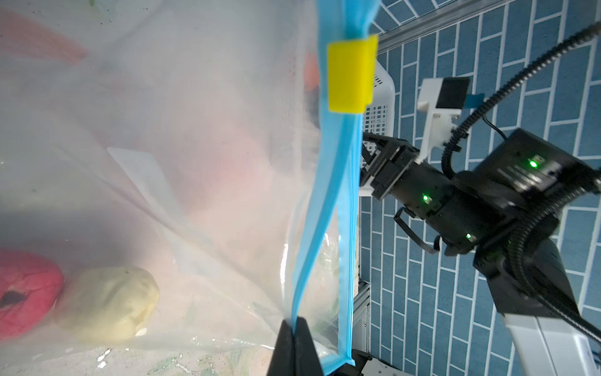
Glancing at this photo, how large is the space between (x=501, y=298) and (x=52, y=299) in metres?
0.441

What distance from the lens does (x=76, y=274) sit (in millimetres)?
224

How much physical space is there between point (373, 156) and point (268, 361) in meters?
0.434

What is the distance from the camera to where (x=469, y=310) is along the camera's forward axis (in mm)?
577

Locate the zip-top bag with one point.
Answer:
(161, 131)

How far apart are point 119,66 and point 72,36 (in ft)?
0.125

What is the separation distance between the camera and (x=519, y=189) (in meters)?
0.180

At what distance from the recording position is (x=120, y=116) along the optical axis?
241 millimetres

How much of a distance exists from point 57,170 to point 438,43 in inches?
30.57

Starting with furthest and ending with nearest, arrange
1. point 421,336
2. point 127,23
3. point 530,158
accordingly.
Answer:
point 421,336 → point 127,23 → point 530,158

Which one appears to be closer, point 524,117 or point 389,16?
point 524,117

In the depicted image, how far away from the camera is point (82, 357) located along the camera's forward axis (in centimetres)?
23.7

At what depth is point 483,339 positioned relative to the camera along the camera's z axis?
1.850 feet

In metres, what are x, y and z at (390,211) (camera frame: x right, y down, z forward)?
(0.320, 0.020, 0.689)

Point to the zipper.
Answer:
(325,212)

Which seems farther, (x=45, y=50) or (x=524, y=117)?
(x=524, y=117)

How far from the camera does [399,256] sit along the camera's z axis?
0.693 metres

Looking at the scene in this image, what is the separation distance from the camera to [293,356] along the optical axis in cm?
6.6

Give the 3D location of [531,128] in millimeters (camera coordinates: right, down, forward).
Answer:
(513, -154, 453)

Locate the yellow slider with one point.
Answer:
(351, 78)
